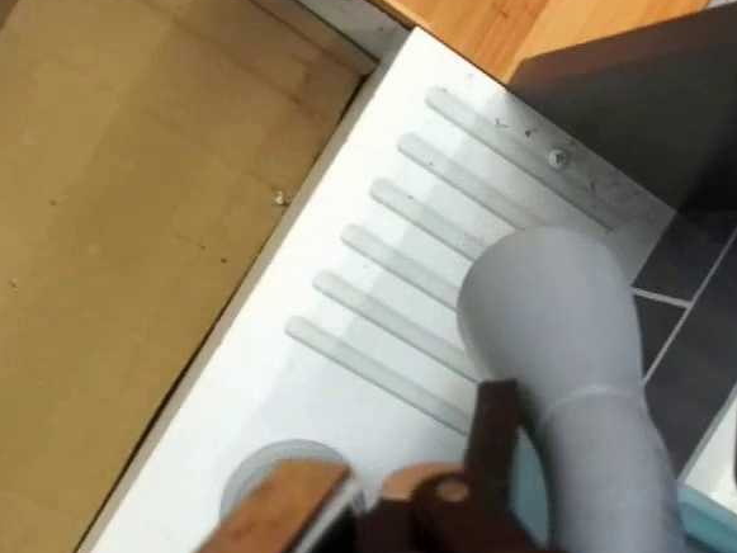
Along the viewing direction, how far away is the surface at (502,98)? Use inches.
12.5 inches.
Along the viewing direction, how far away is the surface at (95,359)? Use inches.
16.1 inches.
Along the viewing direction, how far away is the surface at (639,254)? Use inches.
12.7 inches.
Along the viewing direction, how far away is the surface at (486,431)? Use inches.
5.5 inches.
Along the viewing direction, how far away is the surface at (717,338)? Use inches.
9.9 inches.
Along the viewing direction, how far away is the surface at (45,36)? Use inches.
15.4 inches.
